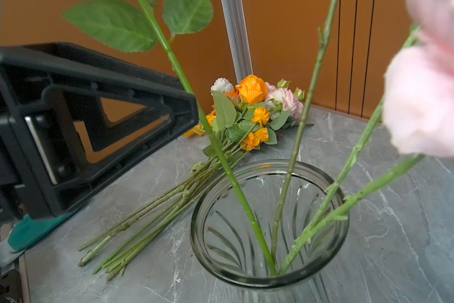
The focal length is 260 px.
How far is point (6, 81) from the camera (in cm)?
10.1
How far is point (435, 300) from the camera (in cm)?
31.0
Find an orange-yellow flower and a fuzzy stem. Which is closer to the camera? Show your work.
Orange-yellow flower: at (252, 88), depth ≈ 57.1 cm
Fuzzy stem: at (288, 178), depth ≈ 19.6 cm
Compare the depths: 19.6 < 57.1
Closer to the camera: fuzzy stem
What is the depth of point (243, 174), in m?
0.202
